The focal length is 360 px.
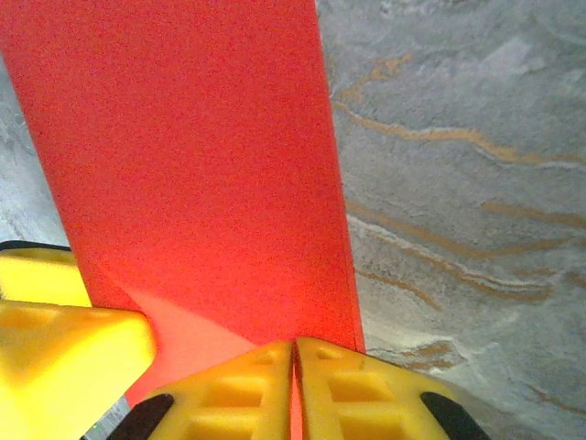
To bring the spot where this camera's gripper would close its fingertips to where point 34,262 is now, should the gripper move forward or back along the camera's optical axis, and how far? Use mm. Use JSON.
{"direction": "forward", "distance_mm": 34}

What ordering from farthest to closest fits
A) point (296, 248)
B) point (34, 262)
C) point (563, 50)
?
point (34, 262), point (296, 248), point (563, 50)

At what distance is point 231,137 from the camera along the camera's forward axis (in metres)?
0.079

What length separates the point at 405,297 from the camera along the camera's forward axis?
0.226 feet

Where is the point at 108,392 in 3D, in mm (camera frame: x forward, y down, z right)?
(91, 44, -48)

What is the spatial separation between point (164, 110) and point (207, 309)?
0.052 m

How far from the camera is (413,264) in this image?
0.066 m

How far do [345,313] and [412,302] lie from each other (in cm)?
1.7

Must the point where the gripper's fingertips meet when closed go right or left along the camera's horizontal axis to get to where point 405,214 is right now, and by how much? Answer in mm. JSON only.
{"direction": "right", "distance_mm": 19}

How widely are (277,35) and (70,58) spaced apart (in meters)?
0.060

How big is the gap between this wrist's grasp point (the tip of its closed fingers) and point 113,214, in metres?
0.063

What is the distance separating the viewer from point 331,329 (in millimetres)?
83

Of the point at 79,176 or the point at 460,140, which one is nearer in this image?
the point at 460,140

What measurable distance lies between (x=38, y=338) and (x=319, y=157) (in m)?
0.076

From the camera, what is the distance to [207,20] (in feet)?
0.238

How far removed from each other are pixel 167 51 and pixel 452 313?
0.262 ft

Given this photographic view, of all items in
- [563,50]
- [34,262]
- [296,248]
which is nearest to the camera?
[563,50]

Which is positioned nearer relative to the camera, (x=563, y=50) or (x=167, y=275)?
(x=563, y=50)

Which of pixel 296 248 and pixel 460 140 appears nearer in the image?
pixel 460 140

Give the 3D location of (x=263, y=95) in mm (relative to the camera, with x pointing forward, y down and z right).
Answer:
(72, -25, -6)

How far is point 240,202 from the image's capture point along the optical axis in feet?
0.273

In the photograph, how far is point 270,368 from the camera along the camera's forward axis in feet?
0.244

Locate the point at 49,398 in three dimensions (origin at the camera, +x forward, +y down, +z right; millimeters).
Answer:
(78, 39, -54)

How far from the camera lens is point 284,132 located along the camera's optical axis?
0.073 meters

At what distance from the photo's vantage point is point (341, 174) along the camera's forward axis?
0.070 m

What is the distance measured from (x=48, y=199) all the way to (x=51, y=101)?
0.410ft

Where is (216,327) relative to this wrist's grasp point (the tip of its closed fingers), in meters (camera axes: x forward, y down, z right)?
(0.005, -0.006, -0.022)
